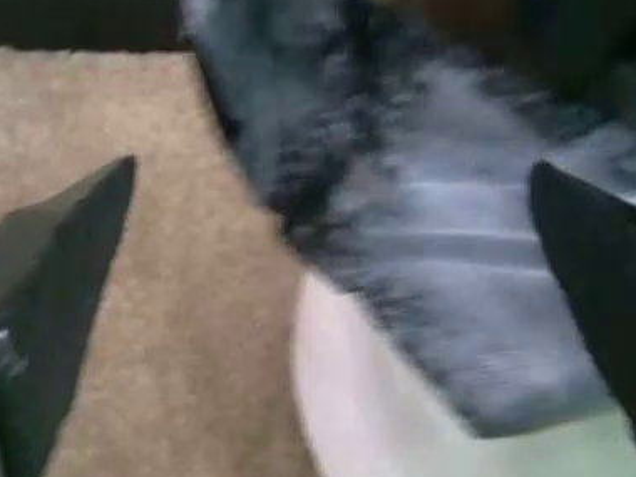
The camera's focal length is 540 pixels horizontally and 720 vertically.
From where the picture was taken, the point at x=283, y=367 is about 0.340 m away.
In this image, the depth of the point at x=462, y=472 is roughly 0.221 m.
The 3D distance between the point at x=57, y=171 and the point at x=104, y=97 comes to 0.071 m.
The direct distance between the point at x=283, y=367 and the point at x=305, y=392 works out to 0.042 m.
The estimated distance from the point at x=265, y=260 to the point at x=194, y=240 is 0.050 m.
